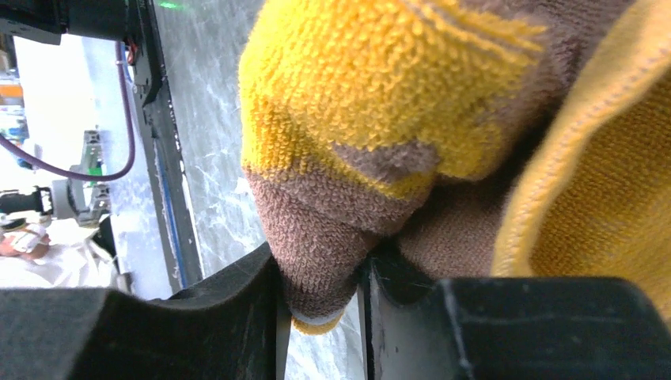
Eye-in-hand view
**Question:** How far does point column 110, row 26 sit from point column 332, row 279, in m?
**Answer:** ~0.401 meters

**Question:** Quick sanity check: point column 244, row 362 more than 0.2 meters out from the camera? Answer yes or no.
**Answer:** no

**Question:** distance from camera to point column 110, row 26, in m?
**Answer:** ~0.355 meters

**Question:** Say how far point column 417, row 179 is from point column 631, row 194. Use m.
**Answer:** ~0.044 meters

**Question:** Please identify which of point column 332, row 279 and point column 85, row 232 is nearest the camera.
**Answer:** point column 332, row 279

